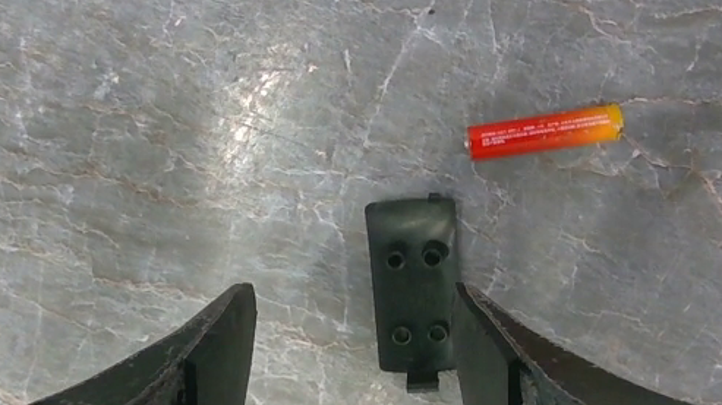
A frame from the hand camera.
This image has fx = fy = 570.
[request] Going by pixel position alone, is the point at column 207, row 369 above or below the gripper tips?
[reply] In the photo, the point at column 207, row 369 is below the gripper tips.
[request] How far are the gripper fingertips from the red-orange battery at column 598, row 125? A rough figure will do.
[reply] 8 centimeters in a straight line.
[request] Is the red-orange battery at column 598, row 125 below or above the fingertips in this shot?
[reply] In the shot, the red-orange battery at column 598, row 125 is above the fingertips.
